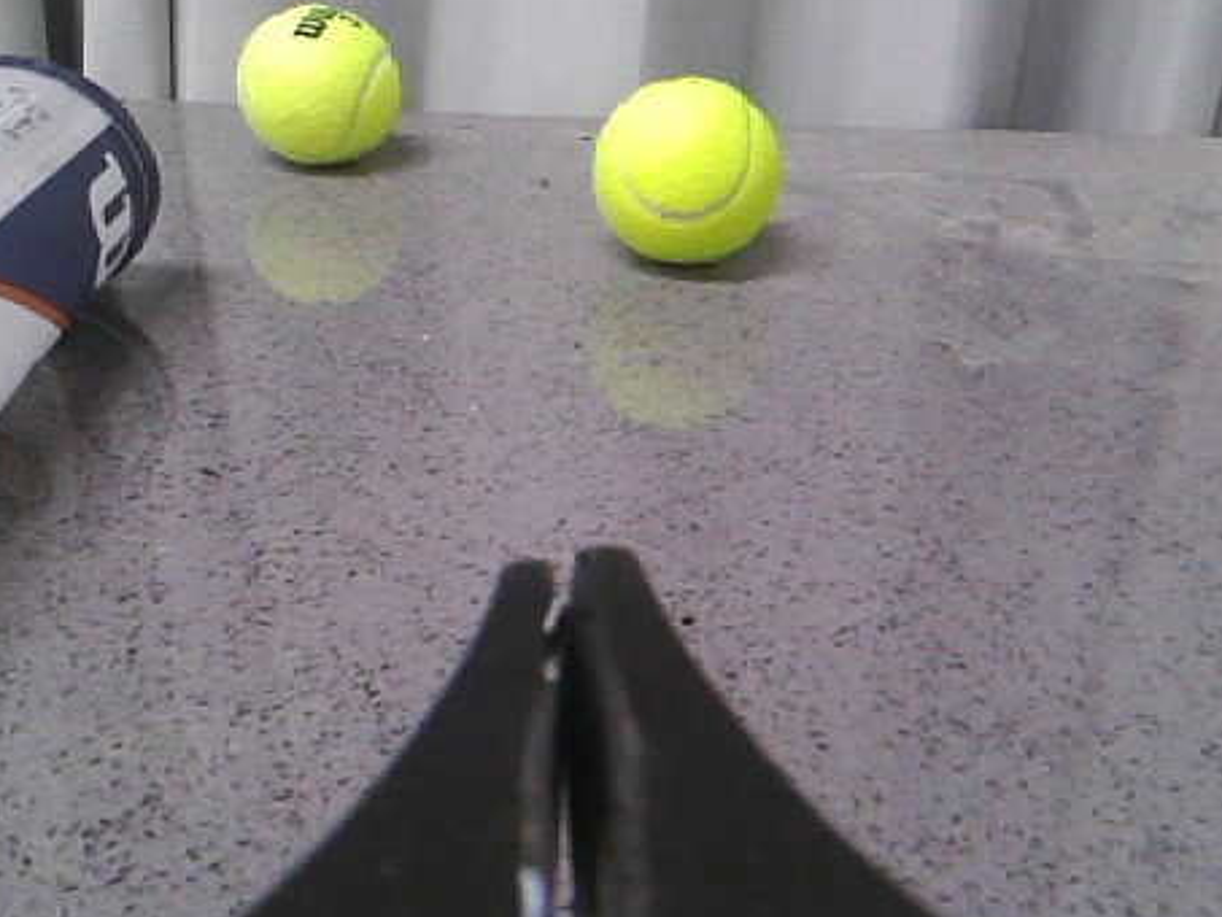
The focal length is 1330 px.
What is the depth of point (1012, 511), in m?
0.333
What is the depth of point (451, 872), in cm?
7.0
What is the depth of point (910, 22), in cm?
67.7
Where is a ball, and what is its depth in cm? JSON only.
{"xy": [319, 74], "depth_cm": 54.0}
